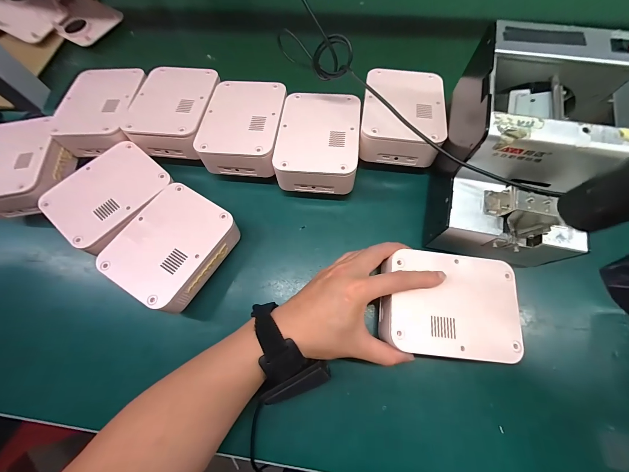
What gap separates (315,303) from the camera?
0.252 metres

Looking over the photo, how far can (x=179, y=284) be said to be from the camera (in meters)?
0.286

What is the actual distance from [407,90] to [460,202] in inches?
6.94

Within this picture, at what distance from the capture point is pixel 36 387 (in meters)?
0.586

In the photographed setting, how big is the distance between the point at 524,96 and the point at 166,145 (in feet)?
1.303

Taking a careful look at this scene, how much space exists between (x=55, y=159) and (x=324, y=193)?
0.351 metres

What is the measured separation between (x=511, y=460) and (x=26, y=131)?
0.710m

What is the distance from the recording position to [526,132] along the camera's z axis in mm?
214

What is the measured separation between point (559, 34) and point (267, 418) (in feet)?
1.471

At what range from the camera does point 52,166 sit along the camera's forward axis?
1.162ft

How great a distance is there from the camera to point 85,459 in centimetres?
23.6

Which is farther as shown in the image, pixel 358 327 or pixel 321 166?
pixel 321 166

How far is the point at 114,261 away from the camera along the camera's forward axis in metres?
0.294

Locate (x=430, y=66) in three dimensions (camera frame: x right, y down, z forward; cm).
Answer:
(19.0, -27.7, 45.4)

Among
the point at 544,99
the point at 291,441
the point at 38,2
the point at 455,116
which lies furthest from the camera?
the point at 38,2

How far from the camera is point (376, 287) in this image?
25.2 cm

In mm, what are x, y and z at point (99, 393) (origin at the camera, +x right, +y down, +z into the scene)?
(-560, 410, 724)

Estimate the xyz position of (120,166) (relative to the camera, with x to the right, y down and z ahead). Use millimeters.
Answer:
(-234, -83, 335)

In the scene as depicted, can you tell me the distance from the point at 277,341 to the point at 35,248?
0.365 meters

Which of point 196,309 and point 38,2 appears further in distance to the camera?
point 38,2

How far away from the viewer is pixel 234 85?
0.377 m

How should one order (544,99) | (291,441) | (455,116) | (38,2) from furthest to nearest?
(38,2), (455,116), (291,441), (544,99)

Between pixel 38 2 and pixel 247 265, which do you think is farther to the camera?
pixel 38 2
